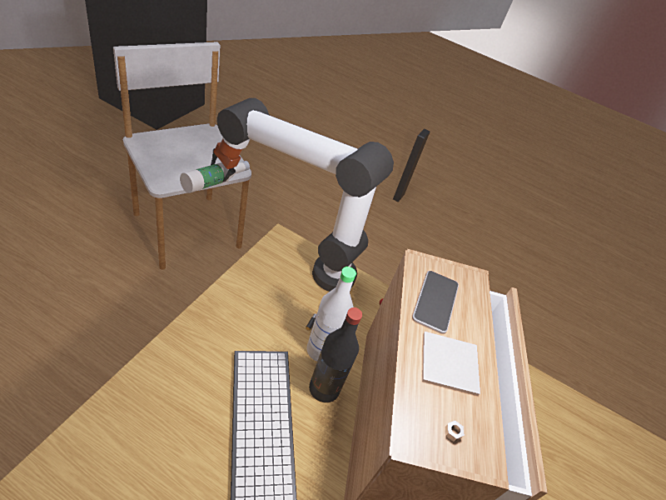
### From where the camera is, is the keyboard located at (262, 427) the more distant one compared to the spot at (212, 250)? Reply YES or NO.
NO

### From where the camera is, is the phone located at (435, 302) the more distant one compared to the spot at (270, 354)? Reply YES or NO.
NO

### From where the camera is, is the tile located at (450, 363) the more distant one compared to the spot at (310, 313)? Reply YES or NO.
NO

### From where the camera is, is the spot at (592, 403) the more distant one compared to the spot at (111, 195)? Reply YES or NO.
NO

### From where the camera is, is the bottle located at (208, 176) the more distant one compared to the spot at (405, 396)? Reply YES or NO.
YES

### the depth at the spot at (391, 312) in mm? Roughly is fine. Leave out the unit.
1026

